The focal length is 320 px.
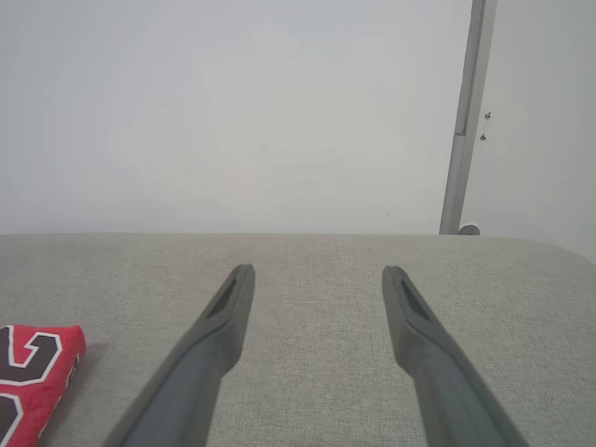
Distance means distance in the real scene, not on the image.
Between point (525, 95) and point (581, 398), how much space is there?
1.745 feet

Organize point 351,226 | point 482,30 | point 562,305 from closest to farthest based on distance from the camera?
1. point 562,305
2. point 482,30
3. point 351,226

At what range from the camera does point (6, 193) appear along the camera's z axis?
694mm

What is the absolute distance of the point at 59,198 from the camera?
68.7 centimetres

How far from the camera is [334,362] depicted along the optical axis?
26.0 centimetres

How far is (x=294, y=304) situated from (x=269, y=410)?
4.16 inches

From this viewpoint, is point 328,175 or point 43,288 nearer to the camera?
point 43,288

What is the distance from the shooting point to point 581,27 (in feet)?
1.618

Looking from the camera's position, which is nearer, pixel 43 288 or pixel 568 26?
pixel 43 288

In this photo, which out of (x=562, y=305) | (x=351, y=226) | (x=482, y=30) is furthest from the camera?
(x=351, y=226)

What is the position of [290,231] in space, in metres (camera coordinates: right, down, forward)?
(-0.015, 0.016, 0.669)

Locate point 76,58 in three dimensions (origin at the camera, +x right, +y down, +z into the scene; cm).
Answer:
(-38.5, -28.6, 55.7)

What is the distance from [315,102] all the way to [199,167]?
255 mm

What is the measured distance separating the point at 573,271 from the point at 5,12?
3.084 feet

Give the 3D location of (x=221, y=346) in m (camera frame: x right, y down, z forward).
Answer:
(-0.019, 0.030, 0.080)

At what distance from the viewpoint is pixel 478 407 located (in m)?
0.059

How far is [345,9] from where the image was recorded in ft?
1.590

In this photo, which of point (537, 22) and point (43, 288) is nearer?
point (43, 288)

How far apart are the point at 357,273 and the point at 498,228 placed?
0.483 metres

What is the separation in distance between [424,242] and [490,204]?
1.088 ft

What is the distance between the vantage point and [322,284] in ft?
1.132

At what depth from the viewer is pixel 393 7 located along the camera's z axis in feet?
1.564

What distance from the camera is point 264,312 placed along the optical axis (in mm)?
312
